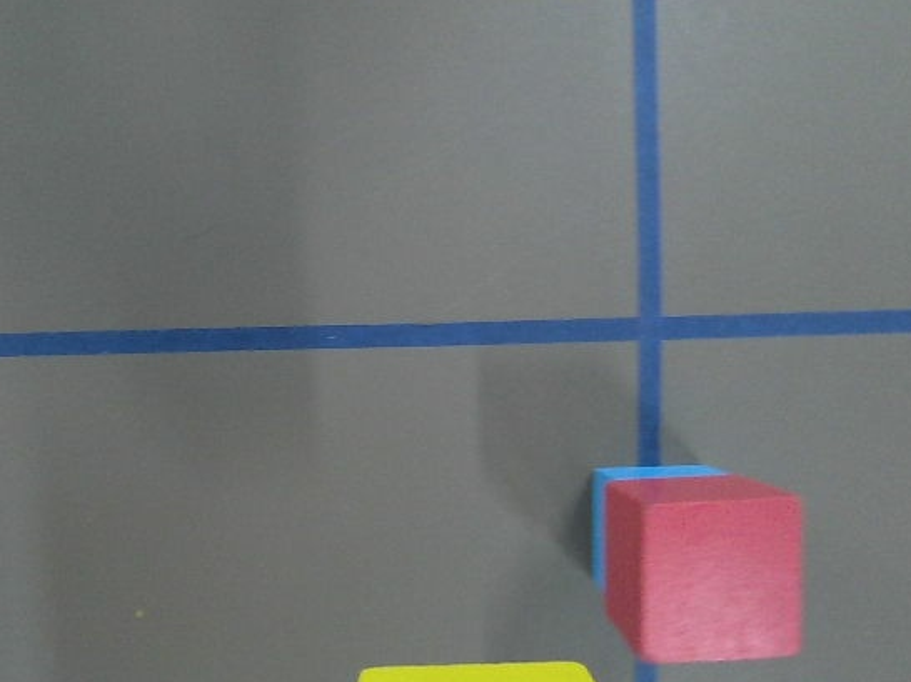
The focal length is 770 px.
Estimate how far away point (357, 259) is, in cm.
33.2
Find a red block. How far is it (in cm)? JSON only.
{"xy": [703, 576], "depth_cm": 24.7}
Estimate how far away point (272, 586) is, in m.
0.338
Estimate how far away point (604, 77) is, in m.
0.329
